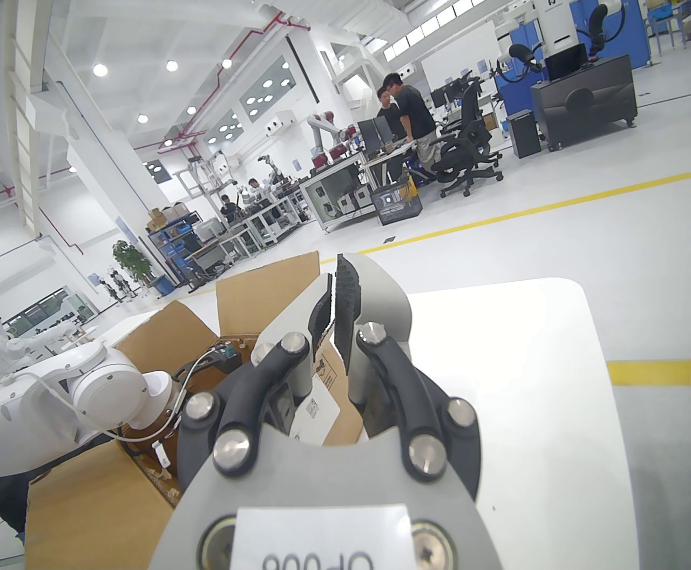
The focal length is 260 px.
<question>Tell me how far into the scene the surface at [336, 452] sits, measured from the camera. In metres, please.</question>
<answer>~0.06 m</answer>
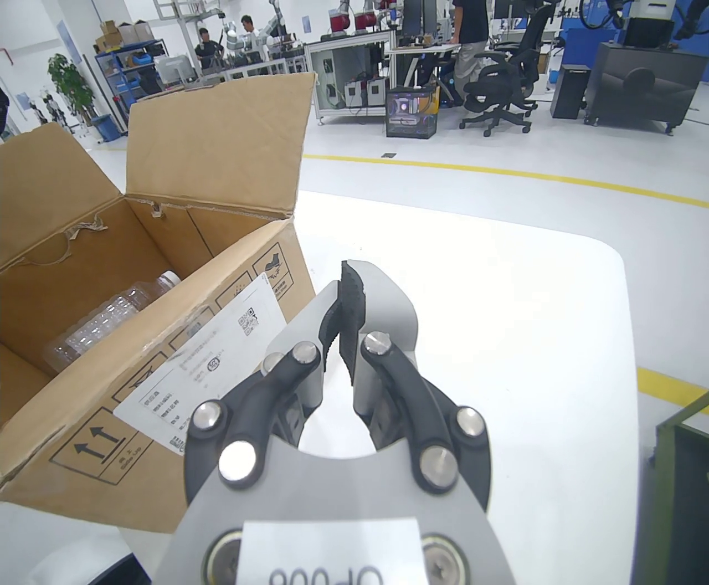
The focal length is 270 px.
<question>Tell me how far into the scene the white label at [205, 354] sits, measured from the camera. In metres, please.</question>
<answer>~0.18 m</answer>
